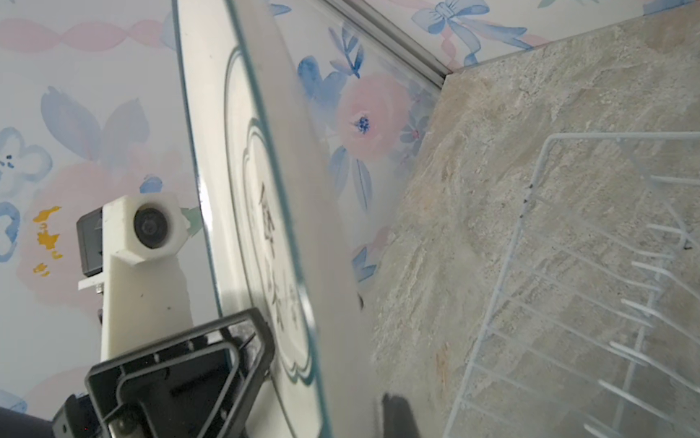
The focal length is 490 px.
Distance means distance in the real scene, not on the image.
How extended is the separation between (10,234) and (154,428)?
478mm

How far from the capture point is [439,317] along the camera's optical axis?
58.4 cm

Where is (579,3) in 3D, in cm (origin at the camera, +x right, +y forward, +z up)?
(27.1, 53.7, 23.8)

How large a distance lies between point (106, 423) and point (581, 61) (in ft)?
1.83

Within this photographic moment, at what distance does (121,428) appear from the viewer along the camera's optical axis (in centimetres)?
19.6

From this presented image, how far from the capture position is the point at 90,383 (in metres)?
0.20

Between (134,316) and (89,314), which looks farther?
(89,314)

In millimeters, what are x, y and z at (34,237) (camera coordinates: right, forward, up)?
(-356, 571, -15)

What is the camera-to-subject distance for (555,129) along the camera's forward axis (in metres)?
0.54

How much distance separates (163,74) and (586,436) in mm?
592

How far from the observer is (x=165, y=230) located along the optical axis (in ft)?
0.85

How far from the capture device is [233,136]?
0.16 metres

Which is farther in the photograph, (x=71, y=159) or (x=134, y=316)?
(x=71, y=159)

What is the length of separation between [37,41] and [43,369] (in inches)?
13.82

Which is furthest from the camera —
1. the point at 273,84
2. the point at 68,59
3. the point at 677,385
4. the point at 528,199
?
the point at 68,59

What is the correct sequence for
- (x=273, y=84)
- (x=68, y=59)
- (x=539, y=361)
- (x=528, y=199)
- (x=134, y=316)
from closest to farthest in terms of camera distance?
(x=273, y=84) < (x=134, y=316) < (x=539, y=361) < (x=528, y=199) < (x=68, y=59)

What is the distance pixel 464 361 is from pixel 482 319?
1.72 inches

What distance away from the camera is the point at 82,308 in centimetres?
60.0

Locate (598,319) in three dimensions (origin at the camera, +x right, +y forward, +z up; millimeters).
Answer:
(211, 421, -78)

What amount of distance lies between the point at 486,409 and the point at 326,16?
1.827 ft

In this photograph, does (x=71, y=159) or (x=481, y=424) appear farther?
(x=71, y=159)

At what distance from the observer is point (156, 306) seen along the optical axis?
247mm

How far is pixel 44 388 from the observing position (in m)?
0.59
